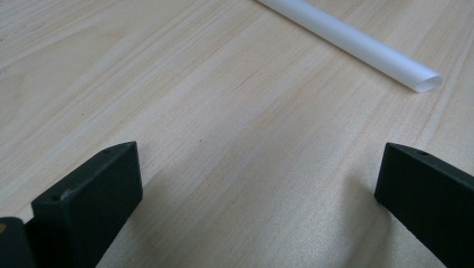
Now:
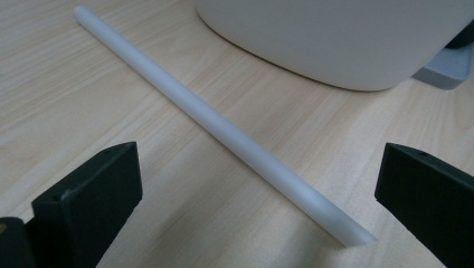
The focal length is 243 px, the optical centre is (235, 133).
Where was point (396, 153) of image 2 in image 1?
on the gripper
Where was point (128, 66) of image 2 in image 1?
out of view
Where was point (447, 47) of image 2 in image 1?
out of view
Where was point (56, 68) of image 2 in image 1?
out of view
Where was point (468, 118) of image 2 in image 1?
out of view
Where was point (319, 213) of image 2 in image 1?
[384, 65]
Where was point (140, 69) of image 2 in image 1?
out of view
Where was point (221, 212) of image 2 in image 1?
[291, 69]
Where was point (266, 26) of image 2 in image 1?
out of view
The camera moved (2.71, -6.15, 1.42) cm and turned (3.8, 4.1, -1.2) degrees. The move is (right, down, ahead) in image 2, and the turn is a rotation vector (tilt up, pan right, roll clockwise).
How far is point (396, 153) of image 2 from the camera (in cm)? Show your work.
Same point in image 1: it moves with the camera, so can't triangulate
Depth by eye ≈ 7.7 cm
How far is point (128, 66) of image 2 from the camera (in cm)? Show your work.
Same point in image 1: out of view, so can't triangulate
Depth by eye ≈ 15.7 cm
